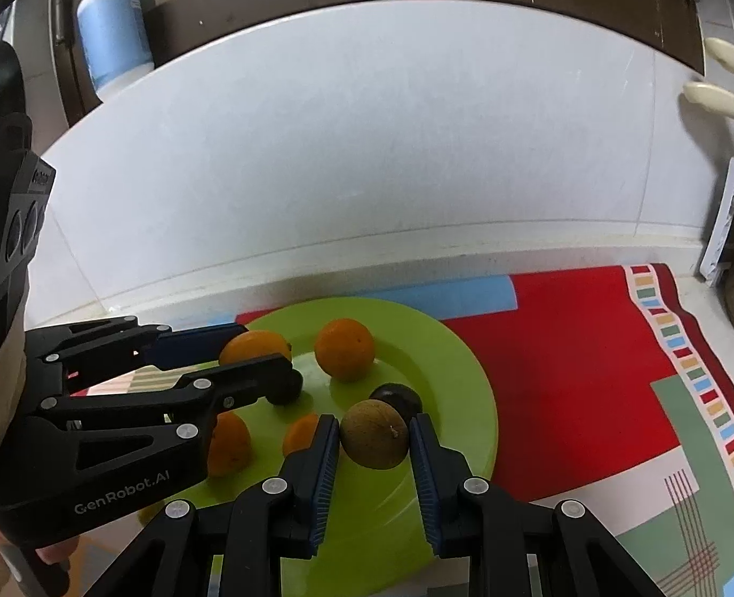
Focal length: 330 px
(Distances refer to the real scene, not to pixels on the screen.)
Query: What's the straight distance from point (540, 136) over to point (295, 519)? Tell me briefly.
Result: About 27.5 cm, straight-line.
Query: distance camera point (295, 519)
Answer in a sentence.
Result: It's roughly 6.3 cm from the lens.
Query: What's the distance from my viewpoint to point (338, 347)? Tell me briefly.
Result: 20.4 cm.
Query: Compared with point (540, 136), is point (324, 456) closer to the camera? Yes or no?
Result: Yes.
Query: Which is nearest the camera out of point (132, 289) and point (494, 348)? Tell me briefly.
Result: Looks like point (494, 348).
